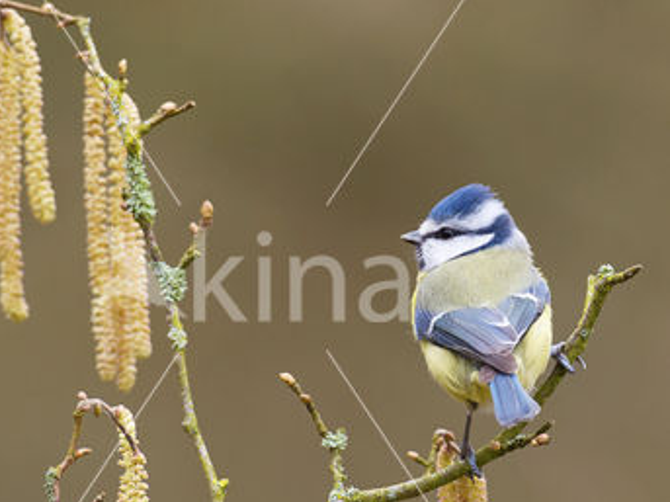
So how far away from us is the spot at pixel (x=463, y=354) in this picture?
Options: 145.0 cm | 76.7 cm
76.7 cm
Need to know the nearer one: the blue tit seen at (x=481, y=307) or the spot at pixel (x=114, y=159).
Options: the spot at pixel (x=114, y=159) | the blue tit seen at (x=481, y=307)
the spot at pixel (x=114, y=159)
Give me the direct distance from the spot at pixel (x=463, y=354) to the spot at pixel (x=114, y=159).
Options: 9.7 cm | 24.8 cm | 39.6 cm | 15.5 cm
24.8 cm
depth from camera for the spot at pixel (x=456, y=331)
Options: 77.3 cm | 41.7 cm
77.3 cm
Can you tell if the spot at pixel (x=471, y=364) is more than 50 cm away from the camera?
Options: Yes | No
Yes
